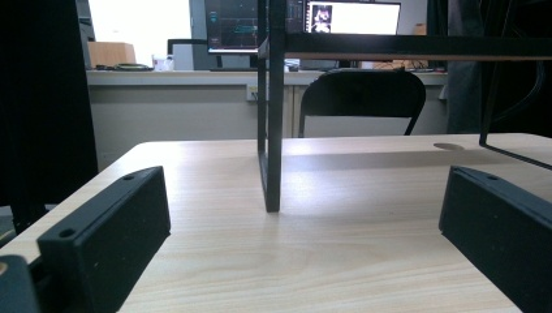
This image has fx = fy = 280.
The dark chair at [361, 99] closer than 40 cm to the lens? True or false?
false
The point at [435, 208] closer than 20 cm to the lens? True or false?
false
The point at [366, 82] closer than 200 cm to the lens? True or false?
true
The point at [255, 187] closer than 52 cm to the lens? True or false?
true
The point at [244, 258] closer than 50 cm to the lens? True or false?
true
